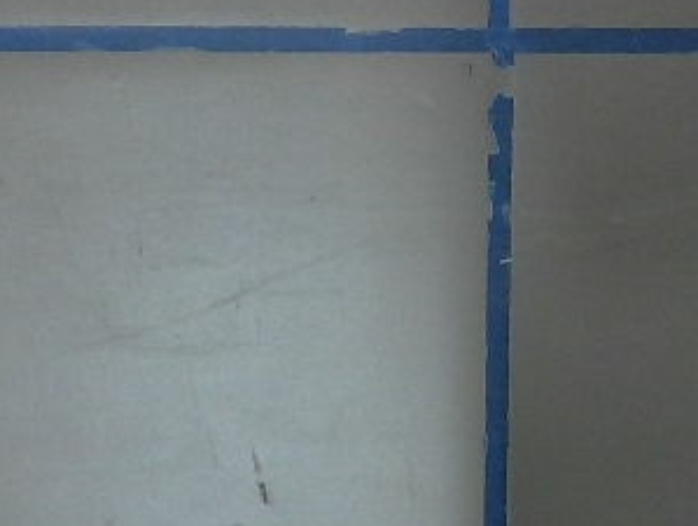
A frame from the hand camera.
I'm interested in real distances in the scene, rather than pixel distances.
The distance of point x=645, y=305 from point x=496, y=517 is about 4.5 in.
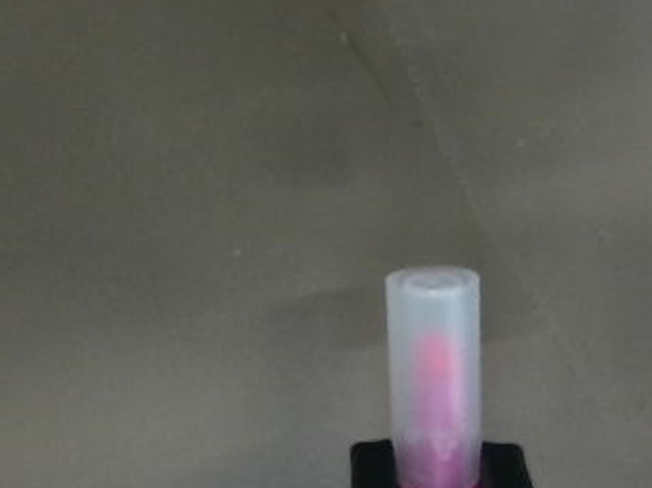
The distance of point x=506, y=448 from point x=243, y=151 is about 2.8 in.
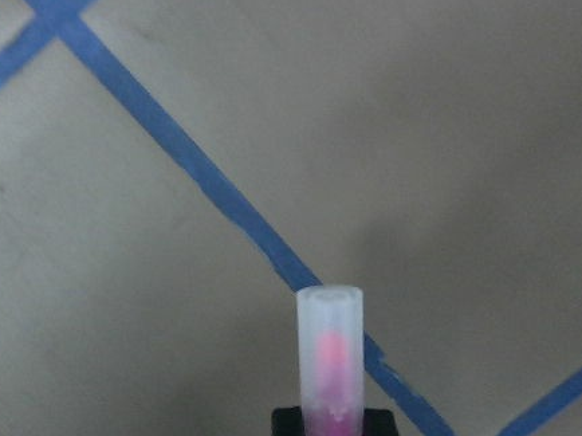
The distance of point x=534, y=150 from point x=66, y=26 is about 6.8 in.
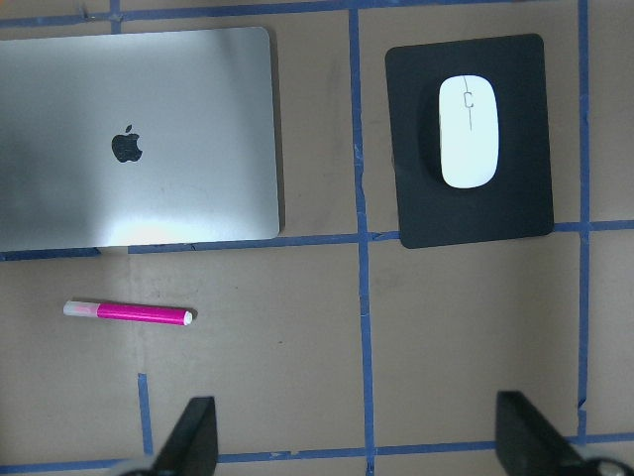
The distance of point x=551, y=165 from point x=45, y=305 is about 22.3 in.
